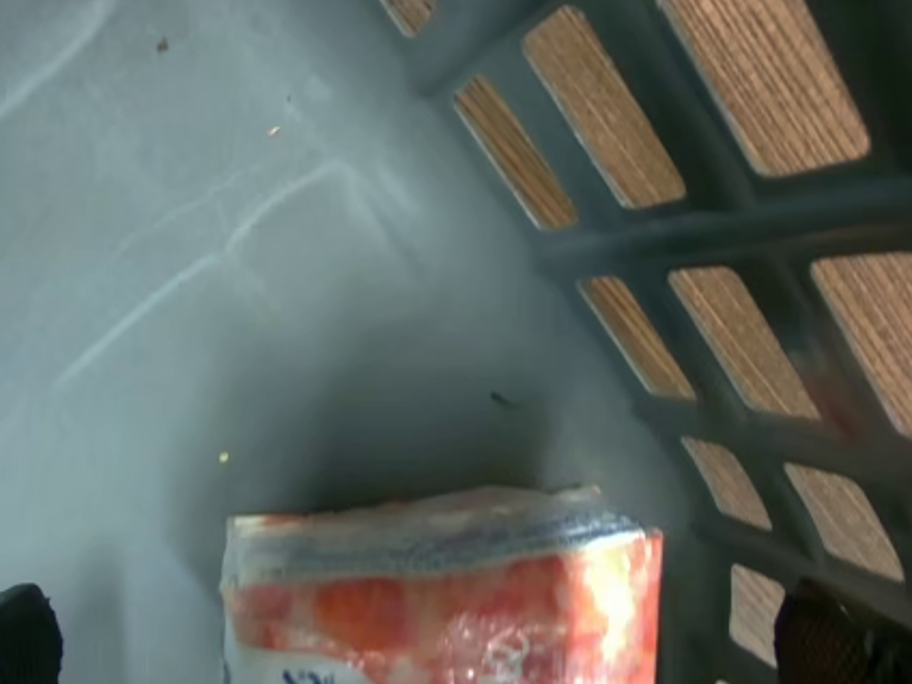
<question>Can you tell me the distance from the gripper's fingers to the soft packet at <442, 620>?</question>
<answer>about 0.7 cm</answer>
